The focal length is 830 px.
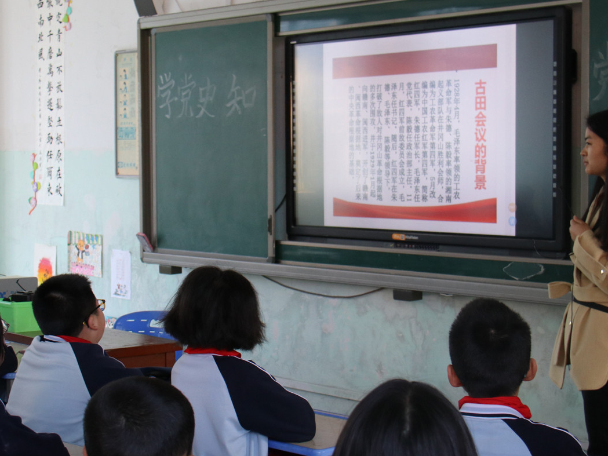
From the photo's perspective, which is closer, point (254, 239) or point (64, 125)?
point (254, 239)

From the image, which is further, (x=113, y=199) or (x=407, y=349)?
(x=113, y=199)

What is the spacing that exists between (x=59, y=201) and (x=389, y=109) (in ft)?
8.50

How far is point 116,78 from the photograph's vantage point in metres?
4.78

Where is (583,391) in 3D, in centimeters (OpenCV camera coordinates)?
(79, 46, 236)

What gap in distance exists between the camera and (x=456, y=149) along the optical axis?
334 cm

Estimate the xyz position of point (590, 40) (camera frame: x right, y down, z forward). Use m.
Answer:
(1.01, -0.66, 2.96)

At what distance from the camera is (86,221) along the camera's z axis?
5.05m

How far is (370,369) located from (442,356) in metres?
0.39

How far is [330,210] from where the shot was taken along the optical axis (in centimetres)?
376

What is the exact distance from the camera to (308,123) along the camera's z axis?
380 cm

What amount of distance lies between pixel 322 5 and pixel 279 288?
4.48 ft

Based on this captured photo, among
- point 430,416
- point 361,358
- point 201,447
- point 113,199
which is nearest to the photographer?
point 430,416

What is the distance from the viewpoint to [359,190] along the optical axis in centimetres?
365

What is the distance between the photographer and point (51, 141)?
206 inches

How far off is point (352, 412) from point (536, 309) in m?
2.39

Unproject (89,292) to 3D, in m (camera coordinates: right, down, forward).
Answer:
(-0.59, 0.18, 2.26)

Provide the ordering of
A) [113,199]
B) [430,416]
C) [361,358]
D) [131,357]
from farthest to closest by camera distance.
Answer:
[113,199] > [361,358] > [131,357] > [430,416]

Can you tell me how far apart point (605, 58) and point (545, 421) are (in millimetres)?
1384

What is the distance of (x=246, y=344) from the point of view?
6.72 ft

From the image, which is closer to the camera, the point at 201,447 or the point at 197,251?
the point at 201,447

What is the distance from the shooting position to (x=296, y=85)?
12.6 feet

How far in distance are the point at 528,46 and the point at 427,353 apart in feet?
4.34
